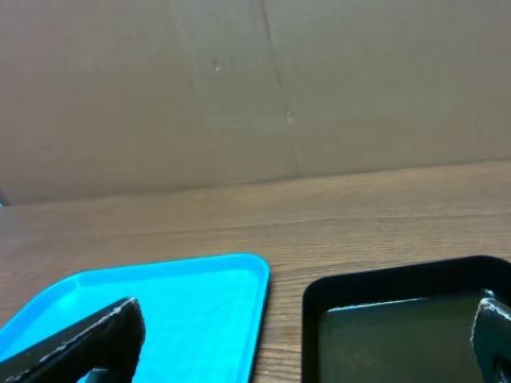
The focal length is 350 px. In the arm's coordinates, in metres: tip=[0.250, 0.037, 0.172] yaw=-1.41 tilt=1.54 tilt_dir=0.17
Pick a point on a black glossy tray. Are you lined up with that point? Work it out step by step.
Black glossy tray: at (416, 310)
Going straight down, the gripper lands: below the picture
Error right in the picture ≈ 0.071 m
Error up in the picture ≈ 0.169 m
Picture right, in the arm's axes = (cos(yaw), sin(yaw)) = (cos(-1.41), sin(-1.41)) = (0.160, -0.987)
Picture up, in the arm's axes = (-sin(yaw), cos(yaw)) = (0.987, 0.160)
Move = error right × picture right + error up × picture up = 0.071 × (0.160, -0.987) + 0.169 × (0.987, 0.160) = (0.178, -0.043) m
New position = tip + move = (0.250, 0.037) + (0.178, -0.043) = (0.428, -0.006) m
Distance to move = √(0.178² + (-0.043)²) = 0.183 m
Lined up (within 0.02 m)? 0.183 ≥ 0.02, so no
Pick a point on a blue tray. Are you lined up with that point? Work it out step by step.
Blue tray: at (183, 298)
Going straight down, the gripper lands: below the picture
Error right in the picture ≈ -0.178 m
Error up in the picture ≈ 0.231 m
Picture right, in the arm's axes = (cos(yaw), sin(yaw)) = (cos(-1.41), sin(-1.41)) = (0.160, -0.987)
Picture up, in the arm's axes = (-sin(yaw), cos(yaw)) = (0.987, 0.160)
Move = error right × picture right + error up × picture up = -0.178 × (0.160, -0.987) + 0.231 × (0.987, 0.160) = (0.200, 0.213) m
New position = tip + move = (0.250, 0.037) + (0.200, 0.213) = (0.450, 0.250) m
Distance to move = √(0.200² + 0.213²) = 0.292 m
Lined up (within 0.02 m)? 0.292 ≥ 0.02, so no
